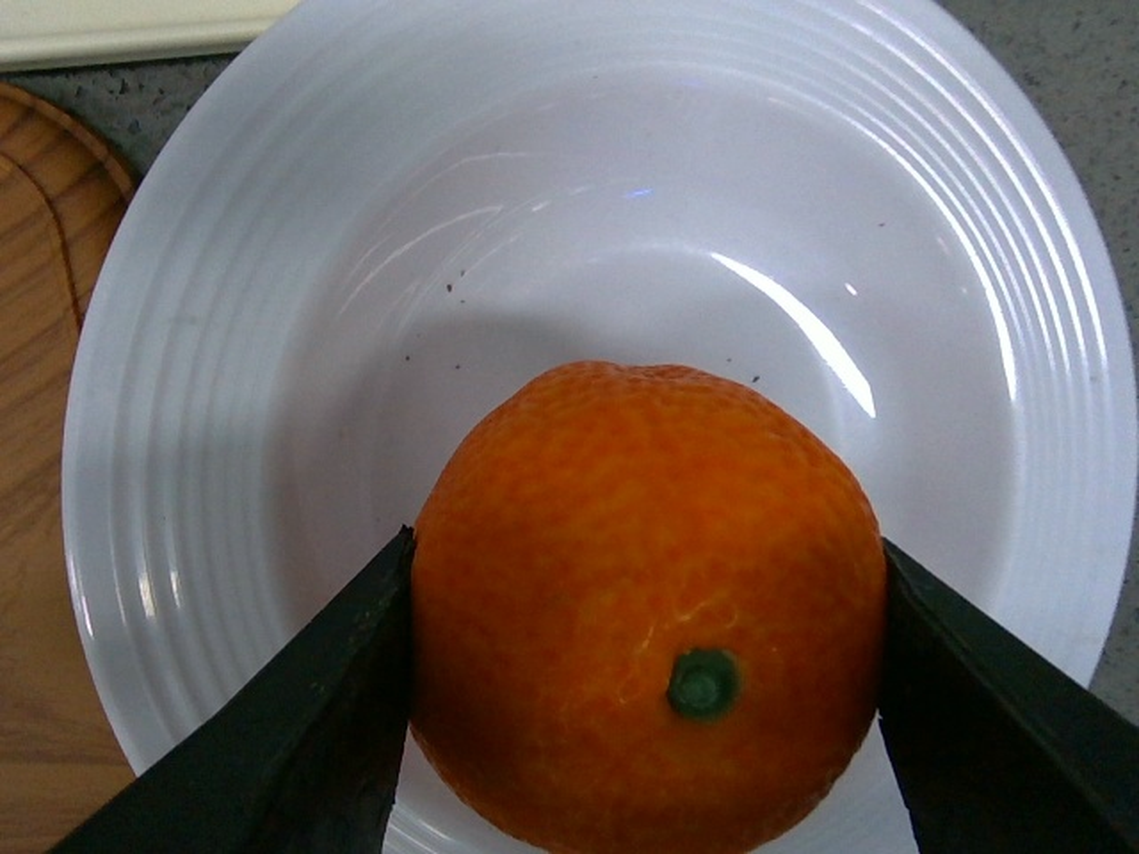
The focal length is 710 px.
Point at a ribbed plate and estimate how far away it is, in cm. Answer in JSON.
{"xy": [234, 267], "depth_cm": 11.5}
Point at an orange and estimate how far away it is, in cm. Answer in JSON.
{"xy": [650, 604], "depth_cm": 7.6}
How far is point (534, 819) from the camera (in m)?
0.080
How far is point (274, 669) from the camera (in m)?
0.072
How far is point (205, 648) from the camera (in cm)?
11.4
